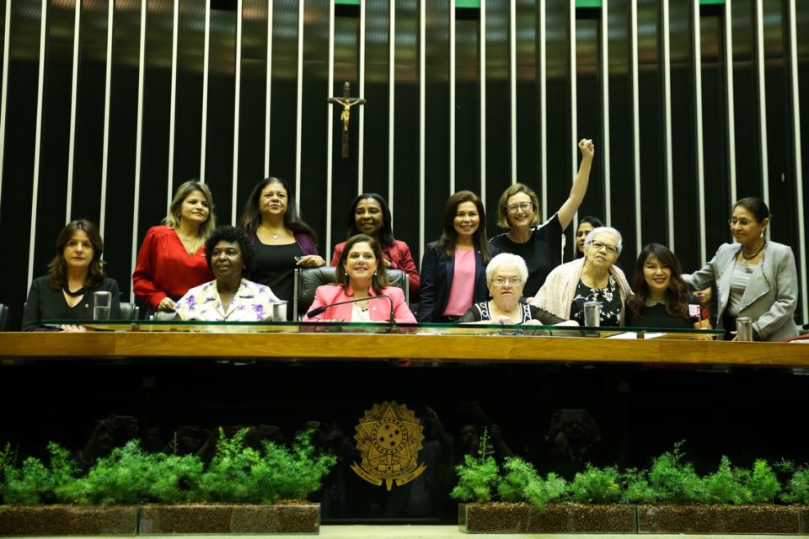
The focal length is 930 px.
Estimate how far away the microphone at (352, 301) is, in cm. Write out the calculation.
Opposite edges: (308, 311), (394, 315)
Real size parallel to the image plane: about 27.4 cm
Size in pixels = sqrt((394 - 308)^2 + (315 - 311)^2) = 86 px
Depth = focal length * real size / size in pixels = 930 * 27.4 / 86 = 296.3 cm
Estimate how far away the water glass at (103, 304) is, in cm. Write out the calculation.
Opposite edges: (102, 291), (102, 321)
Real size parallel to the image plane: about 9.2 cm
Size in pixels = 321 - 291 = 30 px
Depth = focal length * real size / size in pixels = 930 * 9.2 / 30 = 285.2 cm
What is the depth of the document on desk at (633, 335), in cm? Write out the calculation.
Opposite edges: (609, 335), (664, 335)
Real size parallel to the image plane: about 15.9 cm
Size in pixels = 664 - 609 = 55 px
Depth = focal length * real size / size in pixels = 930 * 15.9 / 55 = 268.9 cm
